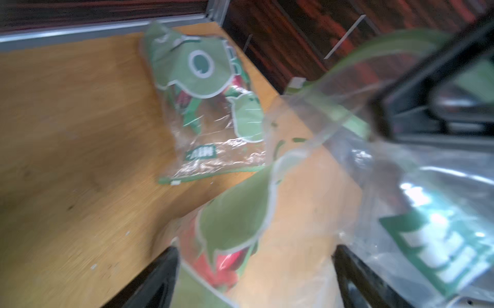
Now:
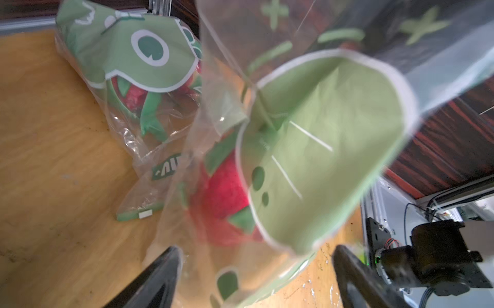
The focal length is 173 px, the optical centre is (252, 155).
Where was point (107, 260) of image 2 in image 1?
[148, 205]
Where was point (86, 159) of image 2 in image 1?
[145, 135]
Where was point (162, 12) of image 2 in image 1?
[216, 18]
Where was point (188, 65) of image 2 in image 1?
[226, 79]
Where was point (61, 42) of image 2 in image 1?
[145, 53]
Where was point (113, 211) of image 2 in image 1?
[156, 174]
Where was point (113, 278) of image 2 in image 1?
[150, 218]
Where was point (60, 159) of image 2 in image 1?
[130, 132]
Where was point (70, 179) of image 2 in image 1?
[134, 146]
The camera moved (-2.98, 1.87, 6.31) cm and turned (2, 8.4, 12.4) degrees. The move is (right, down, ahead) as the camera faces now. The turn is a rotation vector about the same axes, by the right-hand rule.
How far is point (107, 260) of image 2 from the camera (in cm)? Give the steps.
In image 1: (148, 205)
Lens distortion: small, but non-square pixels can throw off triangulation
Depth: about 17.9 cm
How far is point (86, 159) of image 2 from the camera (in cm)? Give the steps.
In image 1: (145, 135)
Lens distortion: small
With the camera's turn undone = (145, 135) rotated by (-2, -8.4, -12.4) degrees = (105, 168)
Shift in x = 105 - 86 = 19 px
Pixels from centre = 105 - 252 = -147 px
Depth = (focal length * move right - pixels from centre * move ahead) / shift = (173 * (-2.98) - (-147) * 6.31) / 19 = (-515.54 - (-927.57)) / 19 = 412.03 / 19 = 21.7 cm
